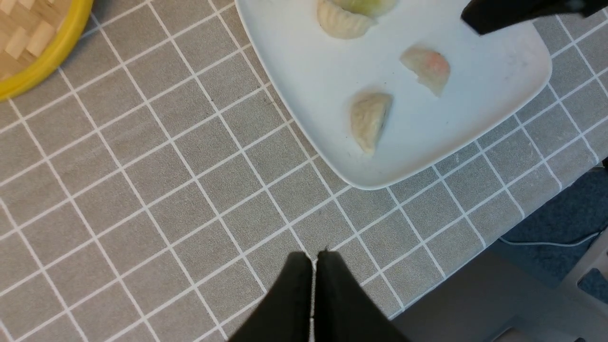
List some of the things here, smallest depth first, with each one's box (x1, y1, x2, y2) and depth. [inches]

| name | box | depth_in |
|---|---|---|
| yellow woven basket | [0, 0, 93, 101] | 14.0 |
| dumpling | [351, 93, 392, 154] | 14.6 |
| dumpling | [317, 0, 375, 39] | 14.8 |
| white tray | [236, 0, 552, 190] | 15.3 |
| dumpling | [400, 47, 450, 97] | 15.7 |

